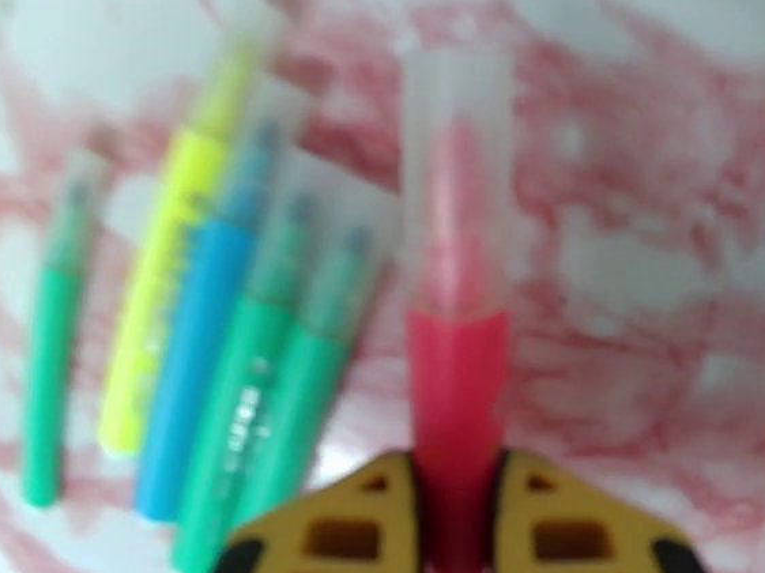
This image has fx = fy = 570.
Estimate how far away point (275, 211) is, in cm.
12.5
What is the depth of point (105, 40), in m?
0.142
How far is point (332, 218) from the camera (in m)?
0.127
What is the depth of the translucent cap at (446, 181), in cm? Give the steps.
Actual size ~ 1.5 cm
Endpoints: (403, 181), (509, 183)
Size in pixels = sqrt((509 - 403)**2 + (183 - 181)**2) = 106 px
Distance from the camera = focal length * actual size / size in pixels = 570 * 1.5 / 106 = 8.1 cm
